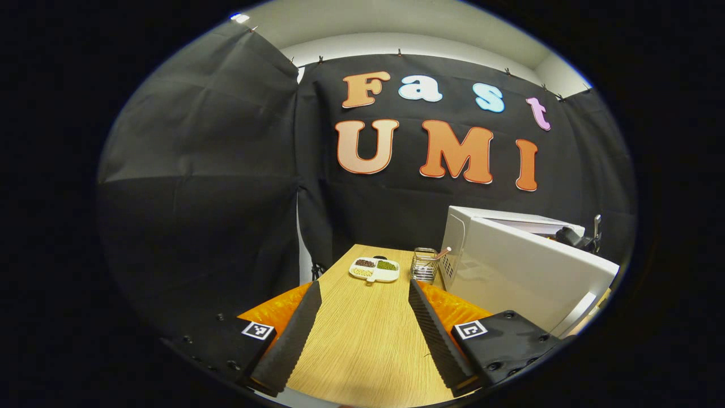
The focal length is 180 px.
Query: At what distance from the camera does point (x=461, y=306) appear? Tell me briefly.
Result: About 92 millimeters from the camera.
Query: How much distance lies between the wooden table near (x=368, y=339) and point (x=252, y=311), point to point? Answer in a sentence.
Result: I'd say 268 millimeters.
Query: Compute the depth of the wooden table near (x=368, y=339) in camera coordinates. Tell me briefly.
Result: Approximately 246 millimeters.
Query: Which is nearest the camera out of point (x=367, y=181) and point (x=255, y=149)? Answer in a sentence.
Result: I'd say point (x=255, y=149).
